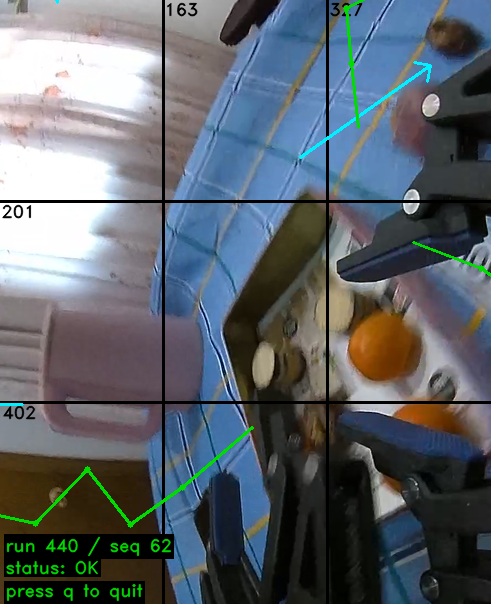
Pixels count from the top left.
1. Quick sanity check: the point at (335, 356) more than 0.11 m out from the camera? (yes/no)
yes
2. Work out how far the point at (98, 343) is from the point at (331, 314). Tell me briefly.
roughly 0.308 m
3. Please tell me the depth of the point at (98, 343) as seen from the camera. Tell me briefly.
About 0.394 m.
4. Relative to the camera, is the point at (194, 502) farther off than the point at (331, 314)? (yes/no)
yes
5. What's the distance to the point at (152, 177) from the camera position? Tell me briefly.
Estimated at 1.387 m.
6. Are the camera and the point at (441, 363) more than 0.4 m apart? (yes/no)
no
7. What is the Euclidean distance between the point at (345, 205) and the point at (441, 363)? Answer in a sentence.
That's roughly 0.116 m.
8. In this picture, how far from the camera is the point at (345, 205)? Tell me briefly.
About 0.211 m.
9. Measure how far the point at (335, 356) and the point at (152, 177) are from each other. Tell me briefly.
Close to 1.380 m.
